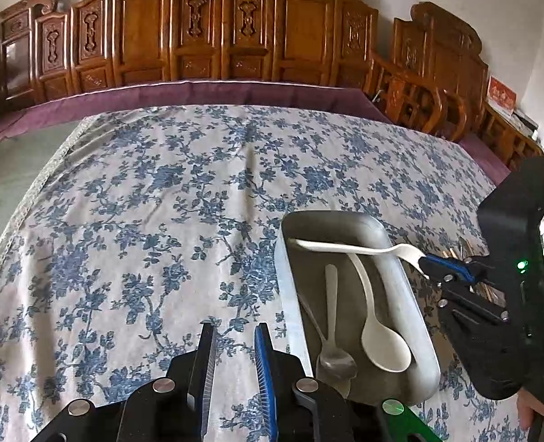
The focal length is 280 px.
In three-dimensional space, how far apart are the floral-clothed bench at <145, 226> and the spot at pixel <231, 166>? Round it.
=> 0.17 meters
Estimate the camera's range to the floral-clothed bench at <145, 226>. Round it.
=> 0.32 meters
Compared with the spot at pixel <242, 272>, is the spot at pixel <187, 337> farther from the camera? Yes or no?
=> no
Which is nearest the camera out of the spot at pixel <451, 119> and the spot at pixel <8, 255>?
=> the spot at pixel <8, 255>
